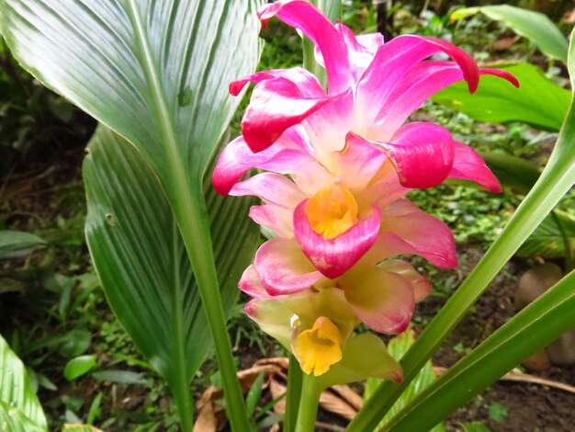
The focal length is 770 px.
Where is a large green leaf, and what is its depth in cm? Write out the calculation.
Location: (158, 255)
Edges: (103, 126), (199, 363)
Size in the image = sqrt((199 - 103)^2 + (363 - 126)^2) = 256 px
Actual size: about 15.2 cm
Distance = focal length * actual size / size in the image = 770 * 15.2 / 256 = 45.7 cm
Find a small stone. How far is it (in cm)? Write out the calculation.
Location: (536, 283)
Edges: (515, 301), (558, 266)
Size in the image = sqrt((558 - 515)^2 + (301 - 266)^2) = 55 px
Actual size: about 4.3 cm
Distance = focal length * actual size / size in the image = 770 * 4.3 / 55 = 60.2 cm
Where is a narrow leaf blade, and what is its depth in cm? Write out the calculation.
Location: (511, 98)
Edges: (434, 96), (569, 100)
Size in the image = sqrt((569 - 434)^2 + (100 - 96)^2) = 135 px
Actual size: about 10.0 cm
Distance = focal length * actual size / size in the image = 770 * 10.0 / 135 = 57.0 cm
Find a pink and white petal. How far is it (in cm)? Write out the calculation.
Location: (418, 94)
Edges: (368, 134), (497, 70)
Size in the image = sqrt((497 - 368)^2 + (134 - 70)^2) = 144 px
Actual size: about 6.2 cm
Distance = focal length * actual size / size in the image = 770 * 6.2 / 144 = 33.2 cm
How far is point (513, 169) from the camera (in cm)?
57.6
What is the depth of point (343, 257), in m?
0.301
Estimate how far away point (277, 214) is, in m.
0.347
